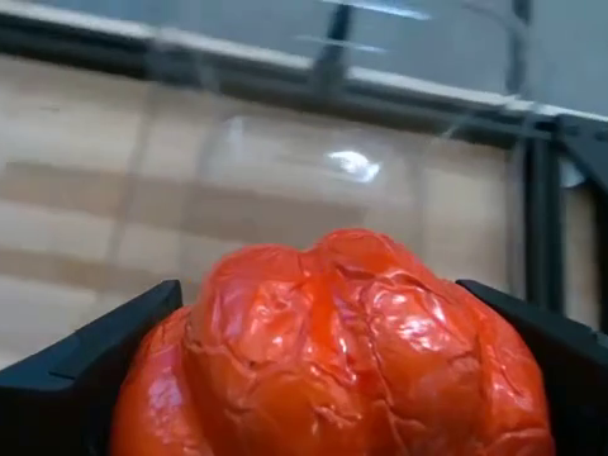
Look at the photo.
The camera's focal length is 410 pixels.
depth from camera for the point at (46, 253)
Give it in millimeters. About 235 millimeters
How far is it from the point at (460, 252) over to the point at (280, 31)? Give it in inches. About 7.7 inches
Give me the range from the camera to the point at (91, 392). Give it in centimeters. About 6.3 centimeters
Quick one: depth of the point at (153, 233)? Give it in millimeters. About 246 millimeters
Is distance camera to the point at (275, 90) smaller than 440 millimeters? Yes
